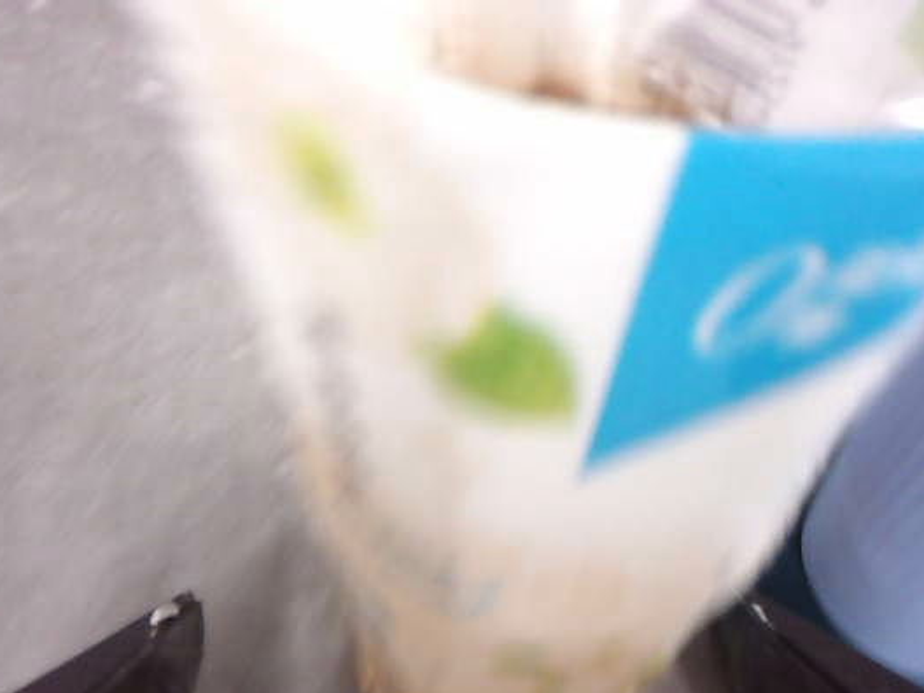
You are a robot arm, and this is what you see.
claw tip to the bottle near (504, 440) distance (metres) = 0.060
